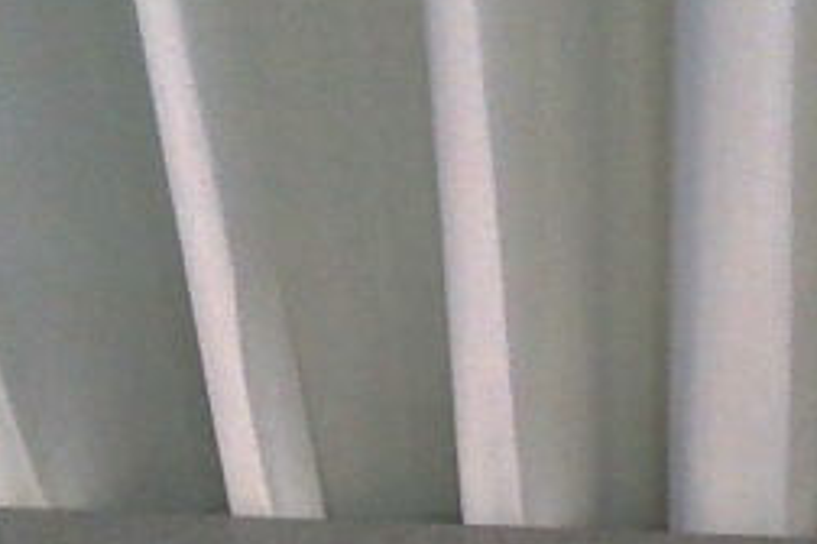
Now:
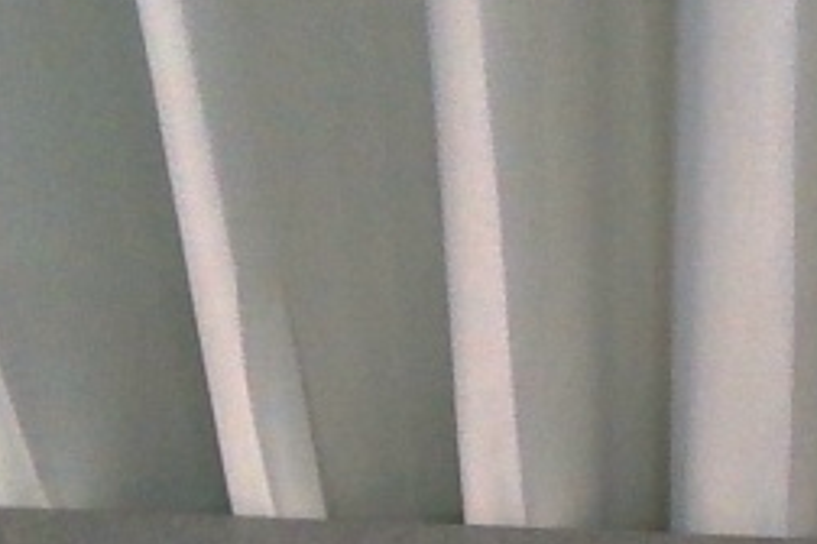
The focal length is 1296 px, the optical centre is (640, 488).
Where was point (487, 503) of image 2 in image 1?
[486, 503]
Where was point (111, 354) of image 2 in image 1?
[110, 355]
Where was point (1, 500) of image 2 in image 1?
[0, 501]
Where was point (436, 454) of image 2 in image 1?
[434, 455]
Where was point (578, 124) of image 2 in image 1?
[576, 124]
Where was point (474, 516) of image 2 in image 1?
[473, 516]
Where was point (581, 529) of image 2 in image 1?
[579, 528]
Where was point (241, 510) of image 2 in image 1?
[239, 510]
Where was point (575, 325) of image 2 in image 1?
[573, 325]
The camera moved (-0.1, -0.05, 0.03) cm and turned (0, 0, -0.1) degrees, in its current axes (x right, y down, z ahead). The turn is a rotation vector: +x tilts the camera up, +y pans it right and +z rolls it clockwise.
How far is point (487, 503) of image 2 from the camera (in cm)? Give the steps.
In image 1: (486, 503)
Lens distortion: small
Corrected for the turn = (486, 503) rotated by (0, 0, 0.1) degrees = (486, 503)
Parallax in x = 486 − 487 = -1 px, too small to triangulate
Estimated depth ≈ 67.0 cm
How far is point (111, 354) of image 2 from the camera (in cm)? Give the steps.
In image 1: (110, 355)
Lens distortion: small
Corrected for the turn = (110, 355) rotated by (0, 0, 0.1) degrees = (110, 354)
Parallax in x = 110 − 111 = -1 px, too small to triangulate
Estimated depth ≈ 66.9 cm
